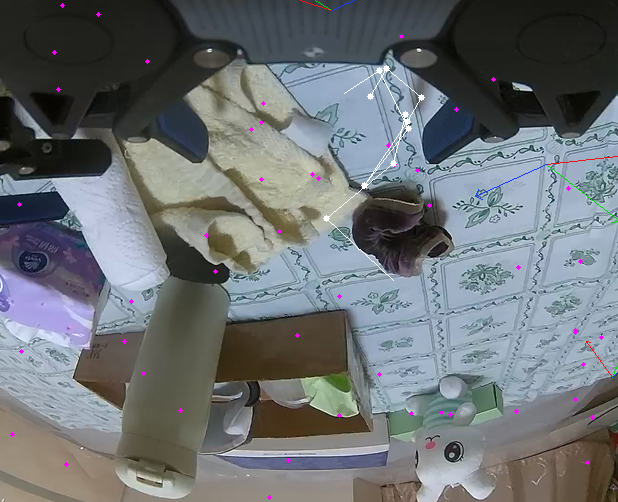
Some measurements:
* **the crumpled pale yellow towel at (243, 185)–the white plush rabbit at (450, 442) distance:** 0.42 m
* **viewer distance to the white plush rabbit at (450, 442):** 0.39 m
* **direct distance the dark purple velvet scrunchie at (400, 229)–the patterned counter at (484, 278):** 0.13 m
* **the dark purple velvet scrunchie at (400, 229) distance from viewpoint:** 0.21 m
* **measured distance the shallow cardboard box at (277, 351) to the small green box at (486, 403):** 0.37 m
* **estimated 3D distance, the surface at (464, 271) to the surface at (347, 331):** 0.12 m
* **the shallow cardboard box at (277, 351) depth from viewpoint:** 0.31 m
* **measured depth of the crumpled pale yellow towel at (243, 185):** 0.20 m
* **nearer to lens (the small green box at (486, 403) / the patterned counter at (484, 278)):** the patterned counter
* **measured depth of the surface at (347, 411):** 0.38 m
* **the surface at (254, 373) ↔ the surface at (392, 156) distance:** 0.21 m
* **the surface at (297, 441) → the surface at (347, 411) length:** 0.23 m
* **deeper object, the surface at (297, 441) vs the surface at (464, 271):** the surface at (297, 441)
